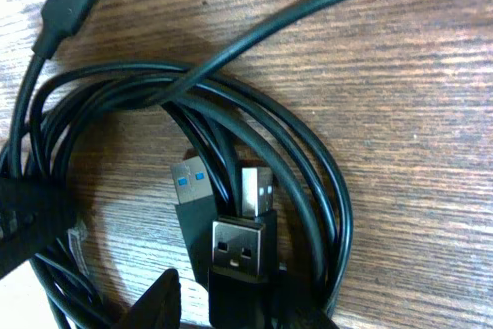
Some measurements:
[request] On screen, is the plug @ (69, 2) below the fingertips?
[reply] no
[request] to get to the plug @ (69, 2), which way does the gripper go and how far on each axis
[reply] 49 millimeters to the left, 76 millimeters up, 39 millimeters forward
